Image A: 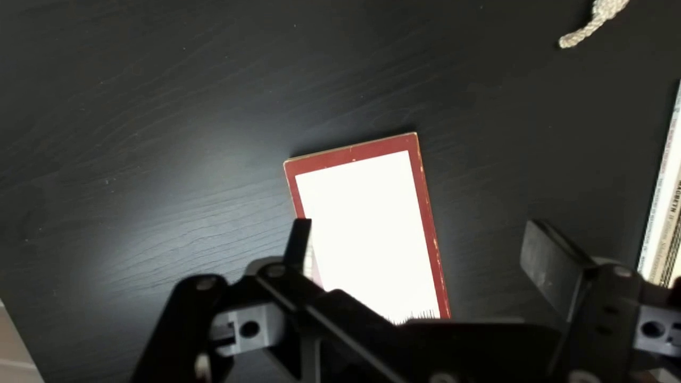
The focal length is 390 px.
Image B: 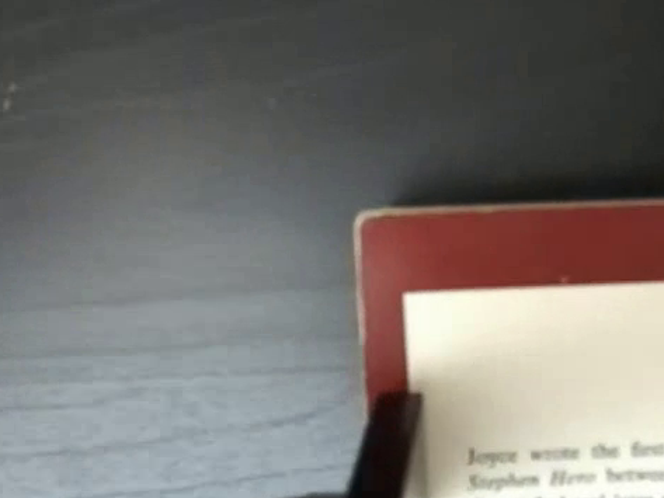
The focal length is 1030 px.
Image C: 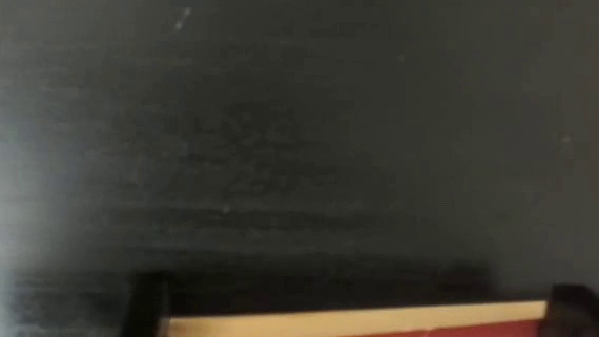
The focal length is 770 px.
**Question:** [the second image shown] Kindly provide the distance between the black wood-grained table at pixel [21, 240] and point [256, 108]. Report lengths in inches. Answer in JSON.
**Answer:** {"value_in": 2.0}

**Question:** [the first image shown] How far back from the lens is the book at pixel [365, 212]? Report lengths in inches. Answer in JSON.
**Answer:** {"value_in": 13.0}

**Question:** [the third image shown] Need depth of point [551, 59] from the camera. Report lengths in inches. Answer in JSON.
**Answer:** {"value_in": 7.0}

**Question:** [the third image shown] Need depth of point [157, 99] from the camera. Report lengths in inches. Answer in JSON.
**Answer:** {"value_in": 6.1}

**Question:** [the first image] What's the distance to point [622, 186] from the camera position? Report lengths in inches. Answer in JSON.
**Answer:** {"value_in": 12.4}

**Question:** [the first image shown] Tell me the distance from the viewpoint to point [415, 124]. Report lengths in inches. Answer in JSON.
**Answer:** {"value_in": 12.3}

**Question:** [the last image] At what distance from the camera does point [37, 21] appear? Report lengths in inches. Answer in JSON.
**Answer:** {"value_in": 5.8}

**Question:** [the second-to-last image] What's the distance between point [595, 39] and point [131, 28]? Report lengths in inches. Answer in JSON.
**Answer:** {"value_in": 3.1}

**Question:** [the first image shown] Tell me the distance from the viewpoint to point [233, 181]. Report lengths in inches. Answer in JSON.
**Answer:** {"value_in": 13.1}

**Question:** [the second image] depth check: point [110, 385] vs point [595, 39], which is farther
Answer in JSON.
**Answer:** {"value": "point [110, 385]"}

